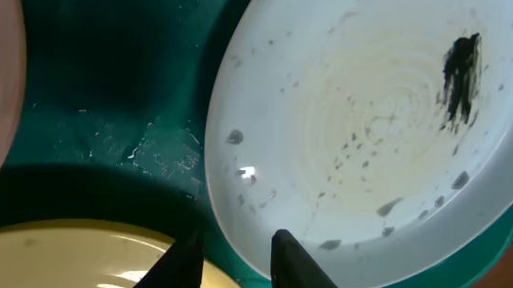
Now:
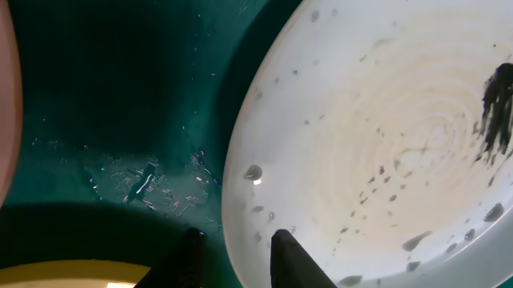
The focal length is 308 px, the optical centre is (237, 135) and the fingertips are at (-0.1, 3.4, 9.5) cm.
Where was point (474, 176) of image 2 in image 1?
[440, 144]
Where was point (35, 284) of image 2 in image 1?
[34, 236]
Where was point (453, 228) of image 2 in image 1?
[424, 194]
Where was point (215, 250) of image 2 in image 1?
[203, 212]
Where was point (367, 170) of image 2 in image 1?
[341, 136]
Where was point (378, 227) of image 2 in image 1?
[353, 192]
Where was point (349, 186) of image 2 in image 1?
[324, 152]
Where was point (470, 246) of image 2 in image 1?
[439, 213]
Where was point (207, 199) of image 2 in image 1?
[193, 163]
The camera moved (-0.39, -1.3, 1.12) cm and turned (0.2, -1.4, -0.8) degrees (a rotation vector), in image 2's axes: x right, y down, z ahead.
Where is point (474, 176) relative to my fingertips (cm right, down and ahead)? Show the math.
In image 1: (440, 144)
Lens distortion: small
Corrected for the turn = (440, 144) rotated by (-0.2, 1.4, 0.8) degrees = (451, 148)
Disparity in y = 148 - 176 = -28 px
Pixels from centre = 148 - 135 = 13 px
Depth = (focal length × move down - pixels from centre × move ahead) / disparity = (308 × (-1.3) - 13 × 1.12) / (-28) = (-400.4 - 14.56) / (-28) = -414.96 / (-28) = 14.8 cm
Right of the camera ≈ 11.6 cm
Down from the camera ≈ 2.0 cm
From the fingertips = (right, down, depth) - fingertips = (11.6, 2.0, 14.8) - (-0.1, 3.4, 9.5) = (11.7, -1.4, 5.3) cm
Would the fingertips close on that exact spot? no
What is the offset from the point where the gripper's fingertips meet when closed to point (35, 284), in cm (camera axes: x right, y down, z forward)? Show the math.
In image 1: (34, 236)
Lens distortion: small
Corrected for the turn = (34, 236) rotated by (-0.2, 1.4, 0.8) degrees = (43, 233)
Disparity in y = 233 - 284 = -51 px
Pixels from centre = 233 - 135 = 98 px
Depth = (focal length × move down - pixels from centre × move ahead) / disparity = (308 × (-1.3) - 98 × 1.12) / (-51) = (-400.4 - 109.76) / (-51) = -510.16 / (-51) = 10.0 cm
Right of the camera ≈ -6.7 cm
Down from the camera ≈ 4.9 cm
From the fingertips = (right, down, depth) - fingertips = (-6.7, 4.9, 10.0) - (-0.1, 3.4, 9.5) = (-6.6, 1.5, 0.5) cm
Would the fingertips close on that exact spot? no
